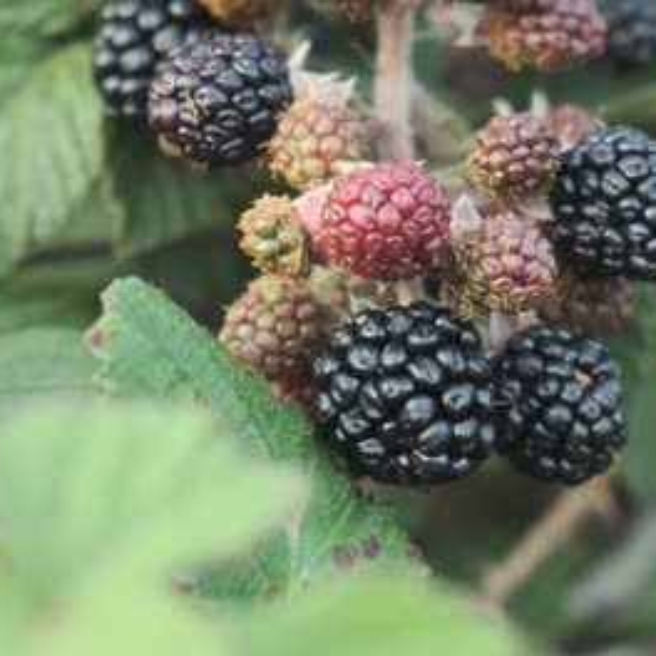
The ripening berry turning red located at (386,222) is how far from the camera? Use centimeters. Round it. Format: JSON
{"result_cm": 24}

Not the pixel distance, the real one: how far is the unripe green blackberry located at (277,329) from the ripe black blackberry located at (406,396)? Use centimeters. Round it. Format: JSON
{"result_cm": 2}

Camera-to-ripe black blackberry located at (406,396) range? Use centimeters. Round it. Format: JSON
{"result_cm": 24}

What is the depth value of the unripe green blackberry located at (277,329)? Use centimeters. Round it. Format: JSON
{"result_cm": 25}

Distance between pixel (314,192) and pixel (339,533) please
Use centimeters. Round it. Format: JSON
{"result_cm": 4}

